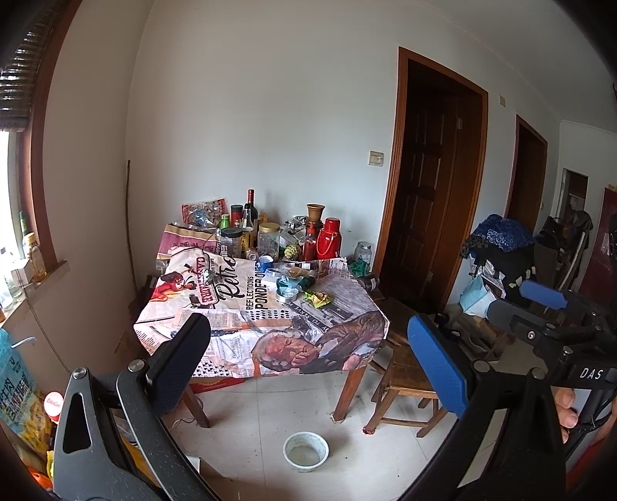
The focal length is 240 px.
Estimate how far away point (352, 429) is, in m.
0.93
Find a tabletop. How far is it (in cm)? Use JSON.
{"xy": [216, 316], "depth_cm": 64.3}
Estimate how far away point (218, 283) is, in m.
0.81
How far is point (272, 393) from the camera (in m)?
1.12
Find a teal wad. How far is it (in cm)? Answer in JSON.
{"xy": [287, 283], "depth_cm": 75.5}
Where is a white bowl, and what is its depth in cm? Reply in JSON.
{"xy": [306, 451], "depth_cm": 78.4}
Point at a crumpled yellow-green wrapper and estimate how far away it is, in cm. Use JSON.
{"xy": [318, 298], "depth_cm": 74.8}
